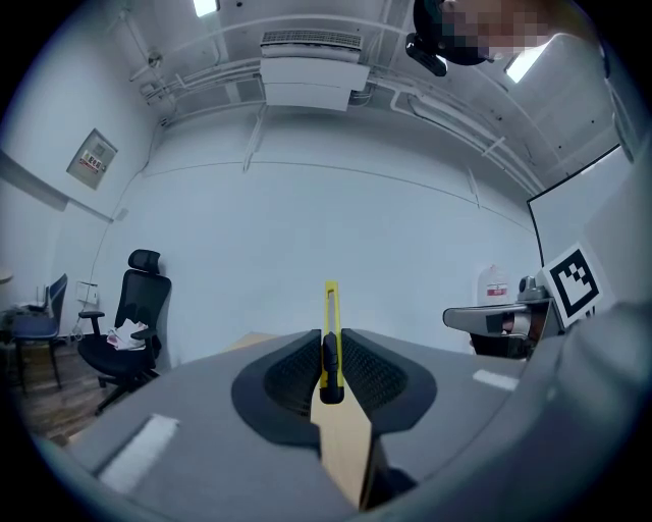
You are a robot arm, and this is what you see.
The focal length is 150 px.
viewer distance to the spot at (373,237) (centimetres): 110.8
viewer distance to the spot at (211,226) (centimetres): 99.5
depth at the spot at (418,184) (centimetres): 128.0
